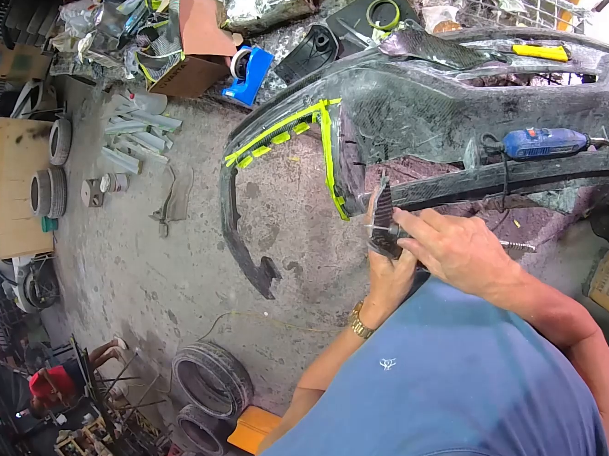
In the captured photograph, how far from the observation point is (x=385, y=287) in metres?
0.340

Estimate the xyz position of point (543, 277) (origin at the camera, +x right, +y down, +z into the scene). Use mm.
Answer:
(1275, 303, 1105)

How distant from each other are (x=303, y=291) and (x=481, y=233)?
4.716 ft

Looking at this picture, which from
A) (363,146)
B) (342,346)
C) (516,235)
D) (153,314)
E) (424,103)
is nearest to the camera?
(342,346)

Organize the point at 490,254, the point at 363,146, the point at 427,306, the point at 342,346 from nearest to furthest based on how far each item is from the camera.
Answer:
the point at 490,254
the point at 427,306
the point at 342,346
the point at 363,146

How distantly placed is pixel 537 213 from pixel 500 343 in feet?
4.491

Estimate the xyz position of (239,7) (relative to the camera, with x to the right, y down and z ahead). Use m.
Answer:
(-0.212, -0.605, 0.598)

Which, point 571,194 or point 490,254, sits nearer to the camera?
point 490,254

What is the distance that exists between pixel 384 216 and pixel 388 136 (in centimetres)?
24.5

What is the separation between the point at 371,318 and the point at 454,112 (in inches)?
14.14

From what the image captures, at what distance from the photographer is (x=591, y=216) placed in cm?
94.7

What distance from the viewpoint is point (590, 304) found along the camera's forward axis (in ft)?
2.993

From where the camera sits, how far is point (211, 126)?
1.722 meters

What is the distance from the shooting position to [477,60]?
1.223 feet

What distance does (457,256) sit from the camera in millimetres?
250

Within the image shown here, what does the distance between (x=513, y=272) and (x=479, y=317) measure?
0.244 ft

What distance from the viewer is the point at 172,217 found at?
1893 millimetres

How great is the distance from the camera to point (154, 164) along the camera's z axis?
2.029 metres

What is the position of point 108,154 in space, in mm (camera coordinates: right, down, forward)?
(-2041, -684, 2294)

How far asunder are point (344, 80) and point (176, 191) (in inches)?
68.81

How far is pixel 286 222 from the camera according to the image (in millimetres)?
1605

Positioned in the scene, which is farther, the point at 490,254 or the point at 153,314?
the point at 153,314

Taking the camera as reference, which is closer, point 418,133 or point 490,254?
point 490,254
